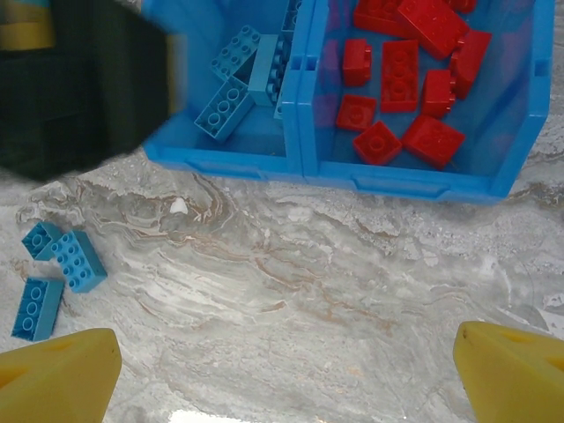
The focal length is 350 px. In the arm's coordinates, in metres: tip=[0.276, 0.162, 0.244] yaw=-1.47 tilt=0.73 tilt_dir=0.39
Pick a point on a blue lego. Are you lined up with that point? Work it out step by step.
Blue lego: pixel (36, 317)
Spot straight below the gripper: (350, 311)
Offset right in the picture ≈ -0.332 m
Offset up in the picture ≈ -0.004 m
Picture right, in the arm's axes = (cos(yaw), sin(yaw)) = (cos(-1.47), sin(-1.47)) = (0.101, -0.995)
Picture up, in the arm's axes = (-sin(yaw), cos(yaw)) = (0.995, 0.101)
Move = offset right * picture right + offset up * picture up = -0.332 * (0.101, -0.995) + (-0.004) * (0.995, 0.101) = (-0.038, 0.330) m
New position = tip + move = (0.276, 0.162) + (-0.038, 0.330) = (0.238, 0.492) m
Distance to move = sqrt((-0.038)^2 + 0.330^2) = 0.332 m
Lined up (within 0.02 m)? 0.332 >= 0.02, so no
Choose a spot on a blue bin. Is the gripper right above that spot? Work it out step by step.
Blue bin: pixel (502, 115)
Spot straight below the gripper: (350, 311)
Offset right in the picture ≈ 0.122 m
Offset up in the picture ≈ 0.136 m
Picture right, in the arm's axes = (cos(yaw), sin(yaw)) = (cos(-1.47), sin(-1.47)) = (0.101, -0.995)
Picture up, in the arm's axes = (-sin(yaw), cos(yaw)) = (0.995, 0.101)
Move = offset right * picture right + offset up * picture up = 0.122 * (0.101, -0.995) + 0.136 * (0.995, 0.101) = (0.148, -0.108) m
New position = tip + move = (0.276, 0.162) + (0.148, -0.108) = (0.424, 0.054) m
Distance to move = sqrt(0.148^2 + (-0.108)^2) = 0.183 m
Lined up (within 0.02 m)? 0.183 >= 0.02, so no
